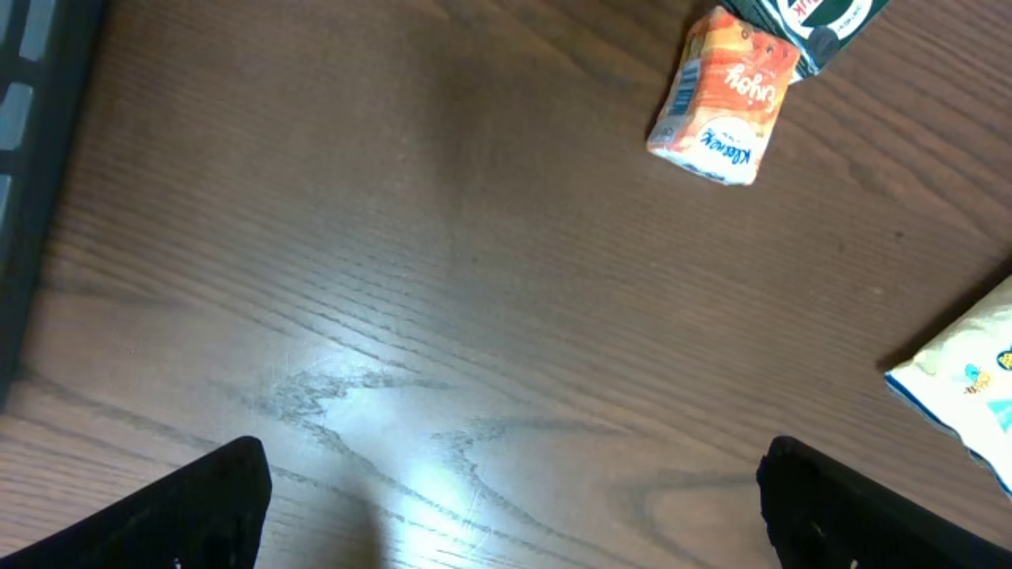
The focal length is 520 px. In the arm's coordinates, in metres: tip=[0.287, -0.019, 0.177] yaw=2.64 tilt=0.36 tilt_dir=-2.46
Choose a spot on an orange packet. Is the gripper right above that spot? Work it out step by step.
Orange packet: at (712, 133)
Spot straight below the gripper: (457, 307)
Error right in the picture ≈ 0.123 m
Error up in the picture ≈ 0.090 m
Picture right, in the arm's axes = (cos(yaw), sin(yaw)) = (cos(2.64), sin(2.64)) = (-0.877, 0.481)
Picture up, in the arm's axes = (-sin(yaw), cos(yaw)) = (-0.481, -0.877)
Move = error right × picture right + error up × picture up = 0.123 × (-0.877, 0.481) + 0.090 × (-0.481, -0.877) = (-0.151, -0.020) m
New position = tip + move = (0.287, -0.019) + (-0.151, -0.020) = (0.136, -0.039) m
Length of the move = √((-0.151)² + (-0.020)²) = 0.152 m
Lined up (within 0.02 m)? 0.152 ≥ 0.02, so no
